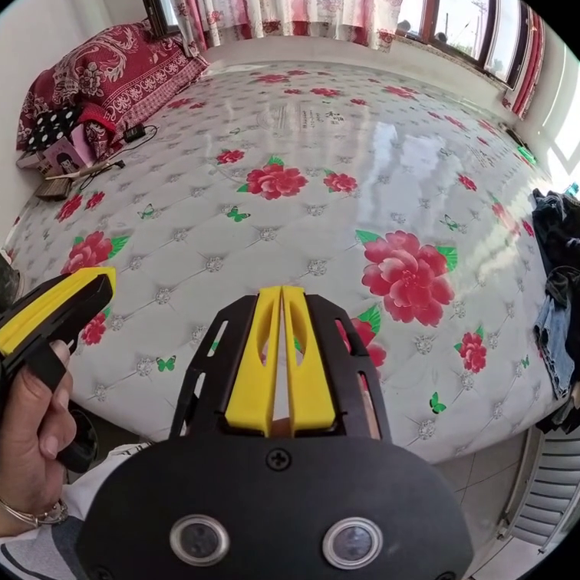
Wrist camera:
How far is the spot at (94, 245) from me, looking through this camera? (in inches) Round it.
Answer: 18in
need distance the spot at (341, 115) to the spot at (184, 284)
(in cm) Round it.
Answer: 90cm
